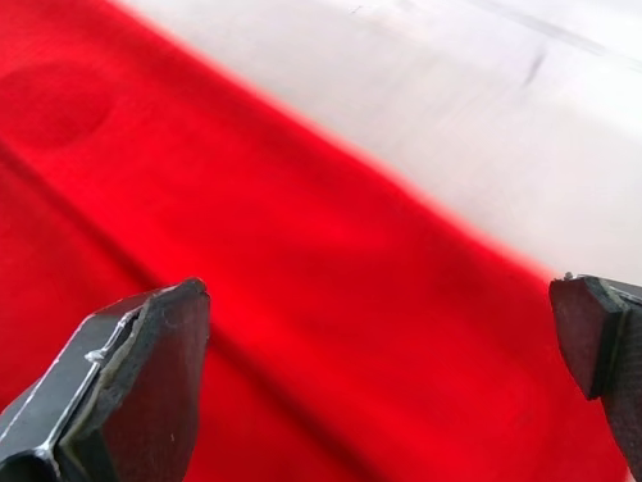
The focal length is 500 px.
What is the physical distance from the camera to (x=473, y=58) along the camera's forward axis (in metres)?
0.182

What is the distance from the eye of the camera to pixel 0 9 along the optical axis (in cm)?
18.2

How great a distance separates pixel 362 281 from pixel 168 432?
6.8cm

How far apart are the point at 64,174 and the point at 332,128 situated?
0.083 m

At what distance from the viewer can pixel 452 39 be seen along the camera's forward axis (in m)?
0.187

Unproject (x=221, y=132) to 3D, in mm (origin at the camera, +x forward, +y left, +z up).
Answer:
(161, 32, 35)

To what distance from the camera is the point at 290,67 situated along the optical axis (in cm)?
17.9

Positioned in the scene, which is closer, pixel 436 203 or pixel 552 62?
pixel 436 203

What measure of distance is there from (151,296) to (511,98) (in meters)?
0.145

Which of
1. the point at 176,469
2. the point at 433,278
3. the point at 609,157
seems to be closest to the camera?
the point at 176,469

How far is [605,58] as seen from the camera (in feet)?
0.597

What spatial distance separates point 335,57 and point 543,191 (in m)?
0.088

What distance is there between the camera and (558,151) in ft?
0.529

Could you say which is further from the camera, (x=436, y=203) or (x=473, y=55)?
(x=473, y=55)

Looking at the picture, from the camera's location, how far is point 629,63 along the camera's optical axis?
0.181m

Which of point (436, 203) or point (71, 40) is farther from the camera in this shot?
point (71, 40)

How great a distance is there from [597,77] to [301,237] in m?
0.128

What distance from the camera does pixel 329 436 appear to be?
0.101 m

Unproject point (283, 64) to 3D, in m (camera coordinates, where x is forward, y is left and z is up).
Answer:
(0.179, 0.013, 0.063)

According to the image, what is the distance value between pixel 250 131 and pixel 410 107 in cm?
5.5

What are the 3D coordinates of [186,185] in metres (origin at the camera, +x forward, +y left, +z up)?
(0.152, 0.040, 0.017)

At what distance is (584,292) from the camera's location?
3.36 inches

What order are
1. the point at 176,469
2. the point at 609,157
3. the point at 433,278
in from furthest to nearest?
the point at 609,157
the point at 433,278
the point at 176,469
